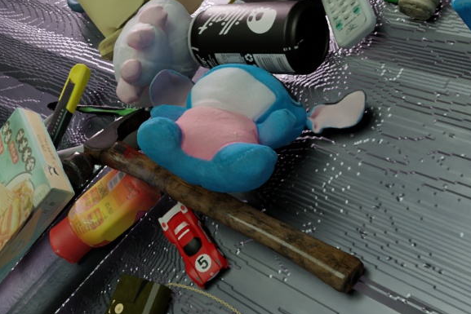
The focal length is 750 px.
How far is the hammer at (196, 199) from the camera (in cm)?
74.2
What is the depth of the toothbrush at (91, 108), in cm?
99.3
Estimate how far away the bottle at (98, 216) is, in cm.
84.3
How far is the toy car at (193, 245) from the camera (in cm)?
75.7
